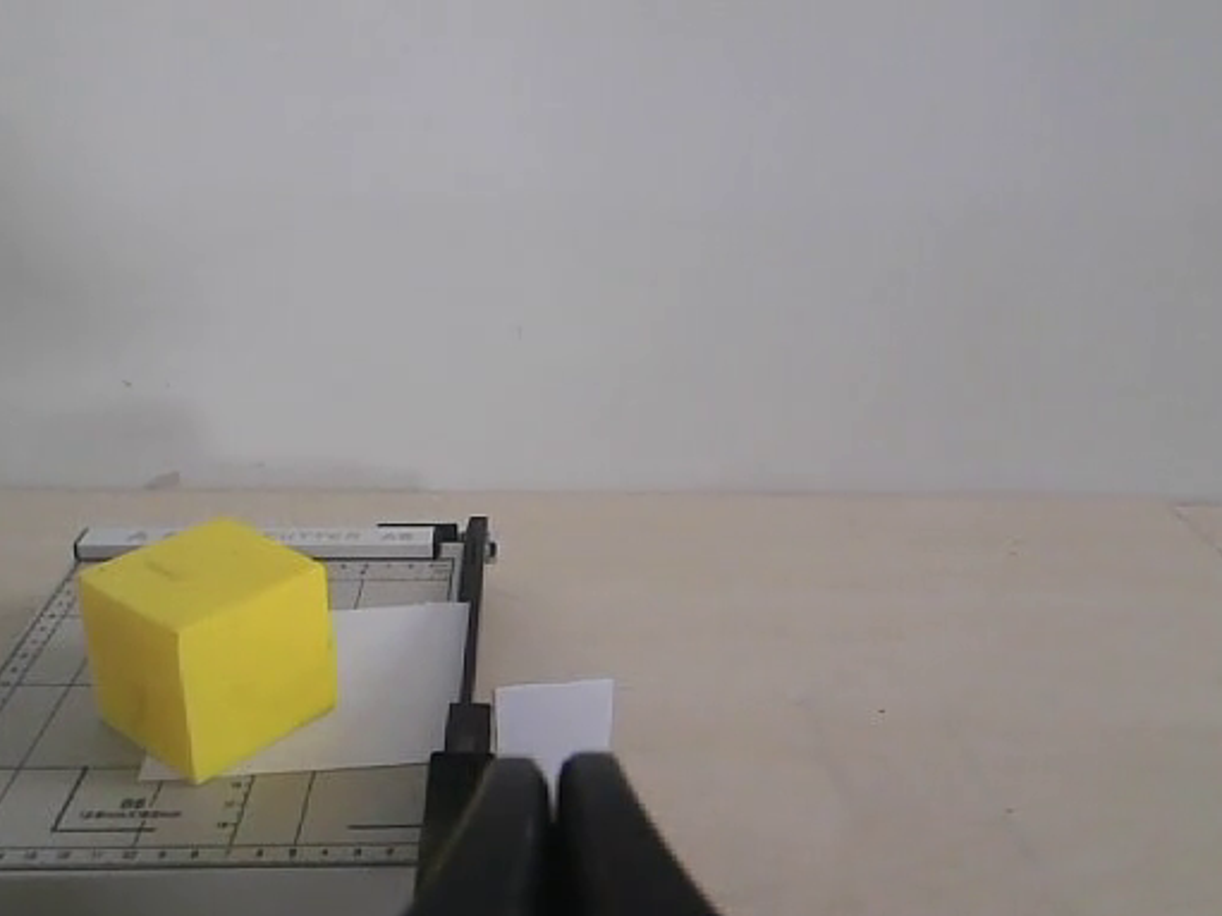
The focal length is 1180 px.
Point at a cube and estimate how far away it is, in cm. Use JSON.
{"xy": [209, 623], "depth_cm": 38.5}
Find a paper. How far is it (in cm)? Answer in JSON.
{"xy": [400, 651], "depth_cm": 47.6}
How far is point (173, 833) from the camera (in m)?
0.38
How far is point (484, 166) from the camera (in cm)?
61.3
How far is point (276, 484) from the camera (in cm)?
70.4
